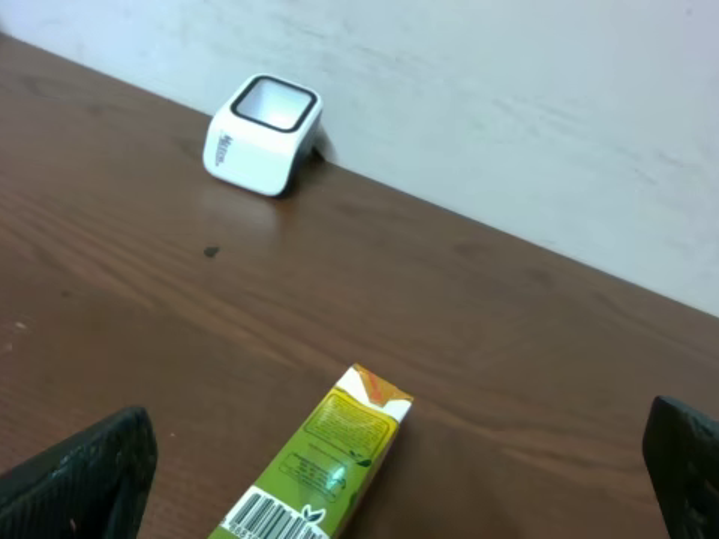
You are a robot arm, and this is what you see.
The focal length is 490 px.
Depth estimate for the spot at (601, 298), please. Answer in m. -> 0.535 m
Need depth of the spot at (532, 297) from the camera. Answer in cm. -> 49.3 cm
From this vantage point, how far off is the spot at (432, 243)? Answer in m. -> 0.523 m
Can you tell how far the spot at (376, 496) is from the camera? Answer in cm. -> 26.5 cm
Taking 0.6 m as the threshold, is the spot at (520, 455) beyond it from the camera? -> No
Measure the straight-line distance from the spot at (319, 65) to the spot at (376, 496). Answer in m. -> 0.471 m
